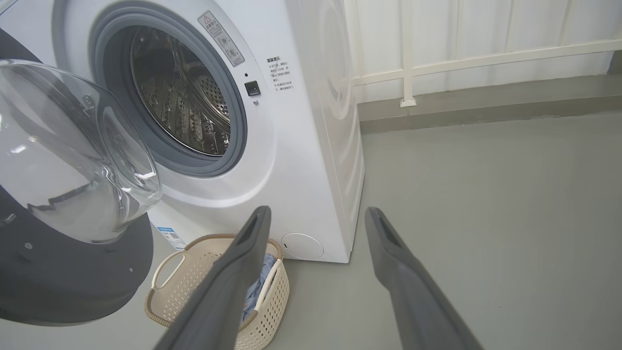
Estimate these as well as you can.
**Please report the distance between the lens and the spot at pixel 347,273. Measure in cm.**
57.8

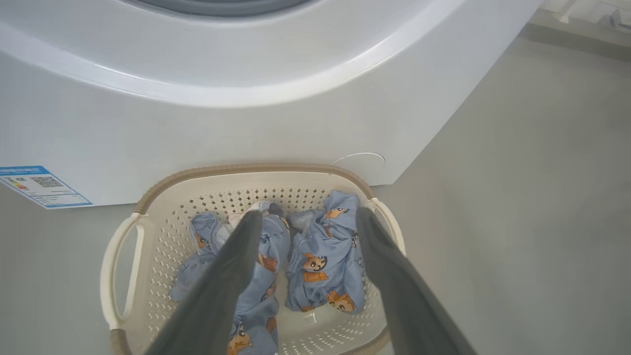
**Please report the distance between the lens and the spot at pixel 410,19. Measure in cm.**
20.8

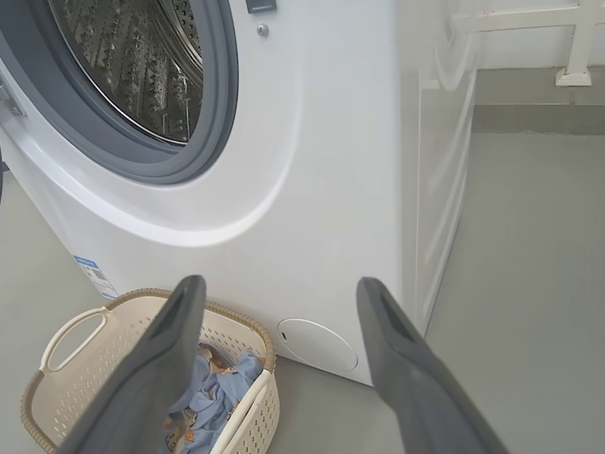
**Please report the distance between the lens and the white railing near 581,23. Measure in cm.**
82.2

